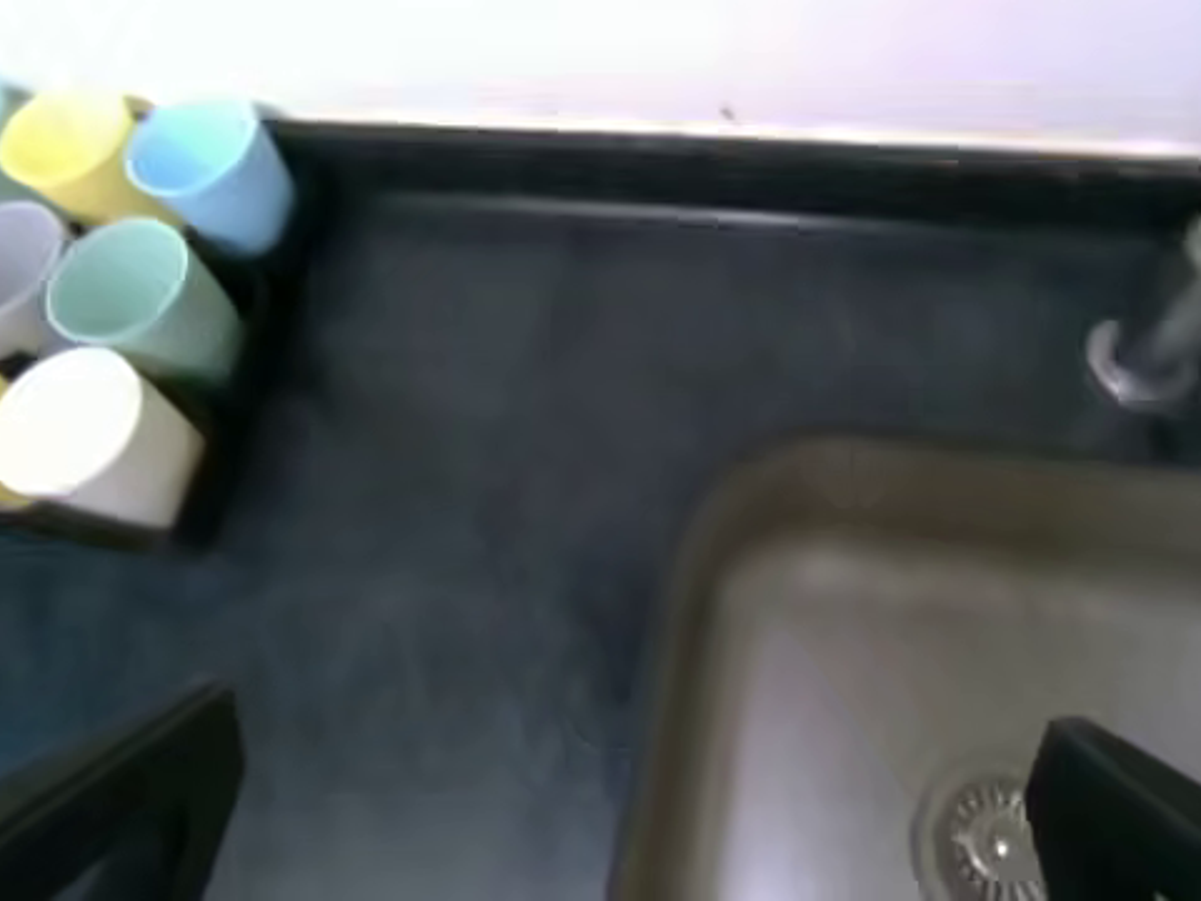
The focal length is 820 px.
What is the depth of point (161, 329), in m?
0.432
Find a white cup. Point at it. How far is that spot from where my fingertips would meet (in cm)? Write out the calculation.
Where the fingertips would meet: pixel (642, 702), depth ≈ 9.8 cm
White cup: pixel (96, 449), depth ≈ 39.5 cm
Forward = object depth - fingertip depth = 39.5 - 9.8 = 29.7 cm
Right of the fingertips ≈ -26.4 cm
Down from the fingertips ≈ -3.4 cm
Straight-line distance = √(forward² + right² + down²) = √(29.7² + (-26.4)² + (-3.4)²) = 39.9 cm
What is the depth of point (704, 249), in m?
0.502
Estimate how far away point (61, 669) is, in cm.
45.1
